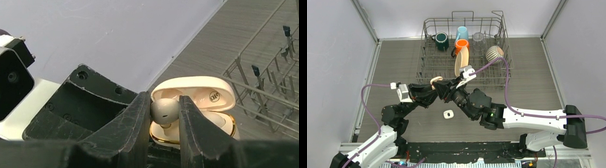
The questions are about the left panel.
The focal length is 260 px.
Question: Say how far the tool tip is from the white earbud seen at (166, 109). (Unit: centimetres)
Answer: ~0.6 centimetres

